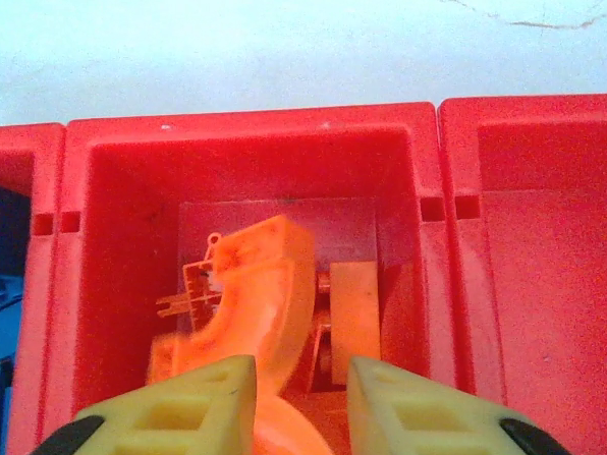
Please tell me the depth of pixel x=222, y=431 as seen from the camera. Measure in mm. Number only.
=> 61
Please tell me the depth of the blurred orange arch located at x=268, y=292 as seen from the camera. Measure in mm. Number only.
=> 137
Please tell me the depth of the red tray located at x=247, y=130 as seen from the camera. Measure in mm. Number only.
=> 127
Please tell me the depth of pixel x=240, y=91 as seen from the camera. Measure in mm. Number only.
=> 211
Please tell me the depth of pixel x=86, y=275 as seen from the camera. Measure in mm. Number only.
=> 122
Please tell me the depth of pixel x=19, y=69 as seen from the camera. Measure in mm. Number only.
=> 222
